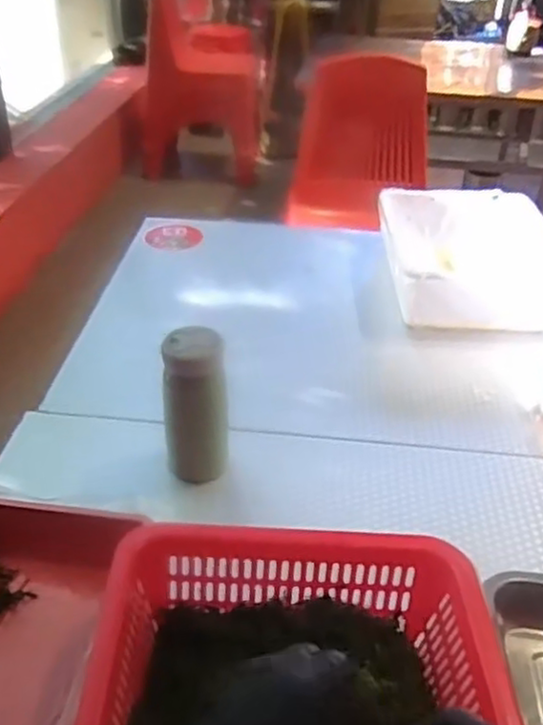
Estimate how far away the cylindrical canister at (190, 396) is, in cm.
70.6
